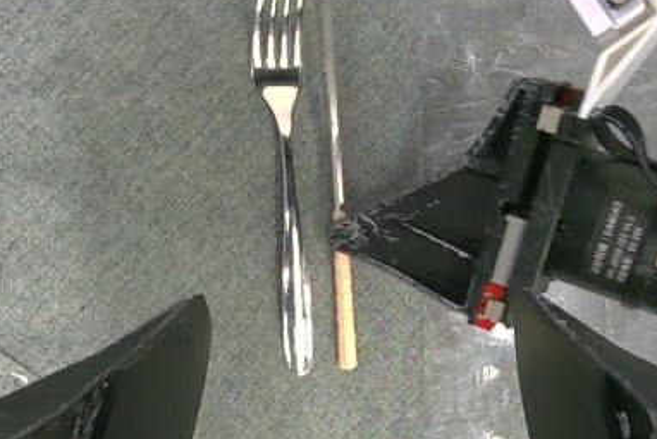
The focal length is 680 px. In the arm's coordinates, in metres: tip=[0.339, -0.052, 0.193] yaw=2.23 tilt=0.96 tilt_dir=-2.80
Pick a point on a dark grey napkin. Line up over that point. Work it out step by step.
Dark grey napkin: pixel (42, 128)
Where the gripper would land: (209, 272)
Error right in the image ≈ -0.072 m
Error up in the image ≈ 0.064 m
Image right, in the arm's axes = (cos(yaw), sin(yaw)) = (cos(2.23), sin(2.23)) = (-0.612, 0.790)
Image up, in the arm's axes = (-sin(yaw), cos(yaw)) = (-0.790, -0.612)
Move = error right × image right + error up × image up = -0.072 × (-0.612, 0.790) + 0.064 × (-0.790, -0.612) = (-0.006, -0.096) m
Goal = tip + move = (0.339, -0.052) + (-0.006, -0.096) = (0.333, -0.148) m
Length of the move = √((-0.006)² + (-0.096)²) = 0.096 m
Already lined up (within 0.02 m)? 0.096 ≥ 0.02, so no
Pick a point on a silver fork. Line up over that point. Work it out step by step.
Silver fork: pixel (279, 9)
Where the gripper would land: (209, 272)
Error right in the image ≈ 0.032 m
Error up in the image ≈ 0.127 m
Image right, in the arm's axes = (cos(yaw), sin(yaw)) = (cos(2.23), sin(2.23)) = (-0.612, 0.790)
Image up, in the arm's axes = (-sin(yaw), cos(yaw)) = (-0.790, -0.612)
Move = error right × image right + error up × image up = 0.032 × (-0.612, 0.790) + 0.127 × (-0.790, -0.612) = (-0.120, -0.052) m
Goal = tip + move = (0.339, -0.052) + (-0.120, -0.052) = (0.219, -0.104) m
Length of the move = √((-0.120)² + (-0.052)²) = 0.131 m
Already lined up (within 0.02 m)? 0.131 ≥ 0.02, so no
